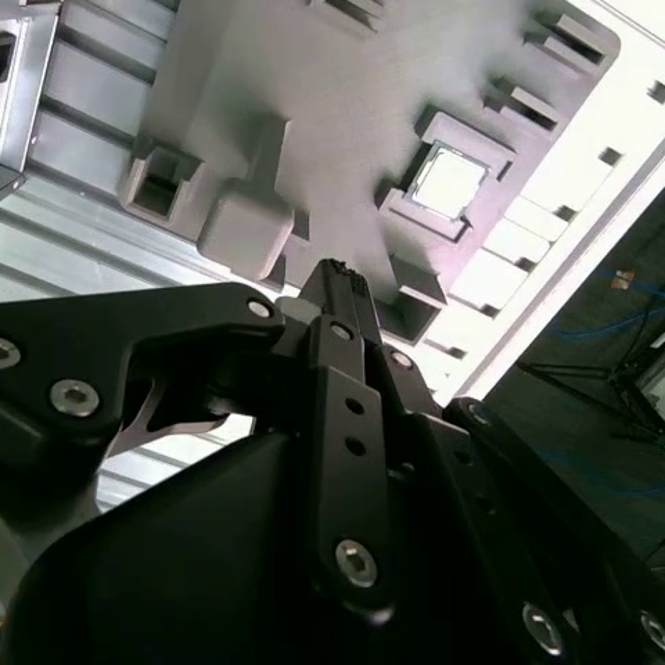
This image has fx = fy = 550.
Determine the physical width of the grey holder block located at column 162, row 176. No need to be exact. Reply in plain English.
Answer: Somewhere near 3 cm.
